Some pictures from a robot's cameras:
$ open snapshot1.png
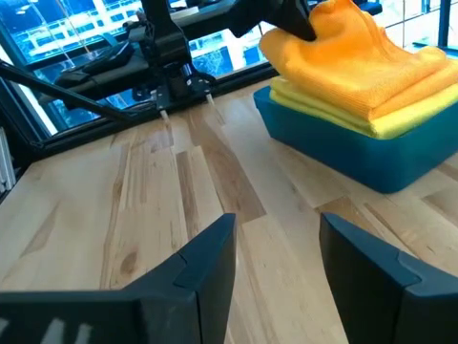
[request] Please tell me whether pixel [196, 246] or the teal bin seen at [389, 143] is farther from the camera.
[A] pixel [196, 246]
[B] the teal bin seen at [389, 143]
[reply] B
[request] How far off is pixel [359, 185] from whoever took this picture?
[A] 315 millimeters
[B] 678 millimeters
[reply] A
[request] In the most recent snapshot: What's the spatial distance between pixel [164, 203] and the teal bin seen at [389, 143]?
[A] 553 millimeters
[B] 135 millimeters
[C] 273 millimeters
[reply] C
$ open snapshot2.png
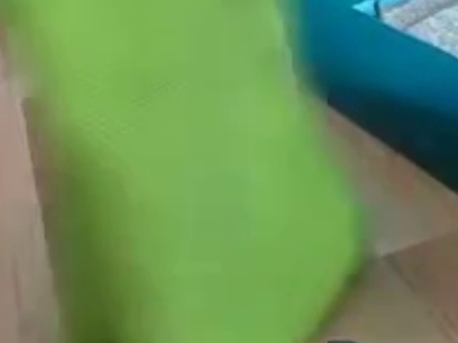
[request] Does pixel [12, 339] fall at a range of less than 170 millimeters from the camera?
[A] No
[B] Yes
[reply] A
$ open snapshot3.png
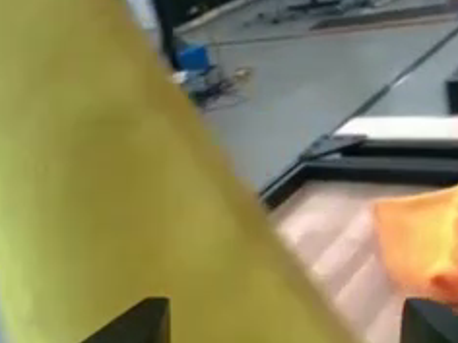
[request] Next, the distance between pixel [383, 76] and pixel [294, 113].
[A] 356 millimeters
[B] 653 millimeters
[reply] B
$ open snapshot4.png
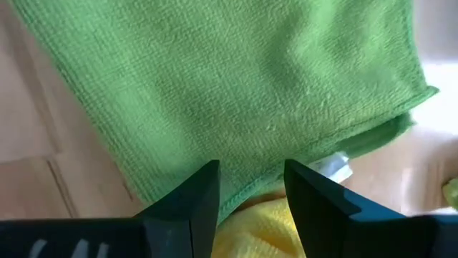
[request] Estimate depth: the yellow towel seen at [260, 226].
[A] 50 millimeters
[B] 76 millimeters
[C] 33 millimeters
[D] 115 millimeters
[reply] D
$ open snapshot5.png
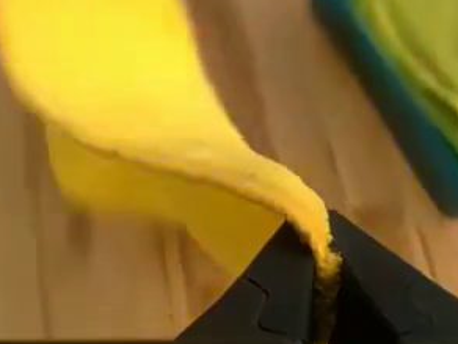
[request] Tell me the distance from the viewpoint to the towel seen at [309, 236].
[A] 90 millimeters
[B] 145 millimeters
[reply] A
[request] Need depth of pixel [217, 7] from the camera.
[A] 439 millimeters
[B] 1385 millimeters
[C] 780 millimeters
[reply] A
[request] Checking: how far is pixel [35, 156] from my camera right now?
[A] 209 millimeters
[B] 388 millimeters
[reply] B
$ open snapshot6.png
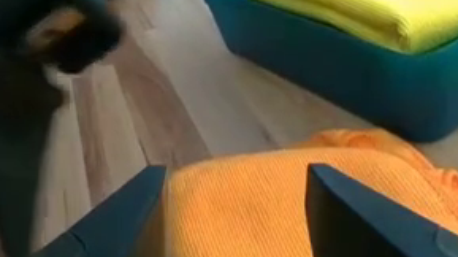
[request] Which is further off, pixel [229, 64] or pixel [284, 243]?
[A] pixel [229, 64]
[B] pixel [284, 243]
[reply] A
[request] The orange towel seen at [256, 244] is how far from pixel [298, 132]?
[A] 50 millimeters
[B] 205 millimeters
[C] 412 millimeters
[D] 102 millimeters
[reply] D
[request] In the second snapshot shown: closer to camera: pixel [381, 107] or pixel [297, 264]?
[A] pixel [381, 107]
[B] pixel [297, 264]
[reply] B
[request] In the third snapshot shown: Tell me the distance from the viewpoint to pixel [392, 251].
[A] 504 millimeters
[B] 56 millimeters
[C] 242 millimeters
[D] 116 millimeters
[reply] A
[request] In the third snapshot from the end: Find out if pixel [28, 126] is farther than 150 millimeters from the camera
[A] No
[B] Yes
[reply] A
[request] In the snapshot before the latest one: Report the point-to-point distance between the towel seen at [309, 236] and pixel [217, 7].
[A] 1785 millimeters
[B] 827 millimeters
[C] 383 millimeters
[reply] C
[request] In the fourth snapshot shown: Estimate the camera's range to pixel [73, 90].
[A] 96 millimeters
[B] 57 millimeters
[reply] A
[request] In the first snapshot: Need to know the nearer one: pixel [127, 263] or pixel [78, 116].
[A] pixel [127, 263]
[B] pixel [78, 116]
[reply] A
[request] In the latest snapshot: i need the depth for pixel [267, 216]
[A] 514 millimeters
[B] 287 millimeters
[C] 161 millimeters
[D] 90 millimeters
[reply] B
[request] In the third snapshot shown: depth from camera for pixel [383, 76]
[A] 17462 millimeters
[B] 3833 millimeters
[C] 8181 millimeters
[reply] B
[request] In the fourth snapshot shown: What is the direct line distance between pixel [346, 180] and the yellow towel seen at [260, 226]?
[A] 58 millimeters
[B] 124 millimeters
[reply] A
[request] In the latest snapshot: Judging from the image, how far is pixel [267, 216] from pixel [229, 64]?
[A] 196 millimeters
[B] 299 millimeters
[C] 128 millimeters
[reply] A
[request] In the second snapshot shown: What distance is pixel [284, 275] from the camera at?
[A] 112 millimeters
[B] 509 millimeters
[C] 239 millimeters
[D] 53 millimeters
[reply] C
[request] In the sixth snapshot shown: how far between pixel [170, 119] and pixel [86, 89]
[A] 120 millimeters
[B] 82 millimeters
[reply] A
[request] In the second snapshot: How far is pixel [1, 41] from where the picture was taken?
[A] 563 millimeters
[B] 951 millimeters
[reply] A
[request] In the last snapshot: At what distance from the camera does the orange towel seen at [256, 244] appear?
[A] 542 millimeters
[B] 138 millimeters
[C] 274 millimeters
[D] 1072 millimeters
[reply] C
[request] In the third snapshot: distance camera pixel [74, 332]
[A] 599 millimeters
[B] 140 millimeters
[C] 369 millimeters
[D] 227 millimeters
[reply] B
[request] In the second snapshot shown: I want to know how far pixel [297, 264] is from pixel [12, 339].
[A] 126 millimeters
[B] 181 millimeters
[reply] A
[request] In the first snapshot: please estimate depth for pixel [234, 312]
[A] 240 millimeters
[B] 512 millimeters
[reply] A
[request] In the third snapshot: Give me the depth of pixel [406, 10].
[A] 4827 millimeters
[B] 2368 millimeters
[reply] A
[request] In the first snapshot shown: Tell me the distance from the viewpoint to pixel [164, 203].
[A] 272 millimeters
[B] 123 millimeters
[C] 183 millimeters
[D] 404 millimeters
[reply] D
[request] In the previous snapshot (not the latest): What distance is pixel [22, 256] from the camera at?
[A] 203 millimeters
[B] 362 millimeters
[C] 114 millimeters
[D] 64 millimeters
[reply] B
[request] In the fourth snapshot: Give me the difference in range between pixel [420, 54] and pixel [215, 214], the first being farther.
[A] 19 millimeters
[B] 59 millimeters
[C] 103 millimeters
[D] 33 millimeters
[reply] D
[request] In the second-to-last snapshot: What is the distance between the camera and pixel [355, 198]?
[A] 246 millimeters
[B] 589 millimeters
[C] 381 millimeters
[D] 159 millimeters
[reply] C
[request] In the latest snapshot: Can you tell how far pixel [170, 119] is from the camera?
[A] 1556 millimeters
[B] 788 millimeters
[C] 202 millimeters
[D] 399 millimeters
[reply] D
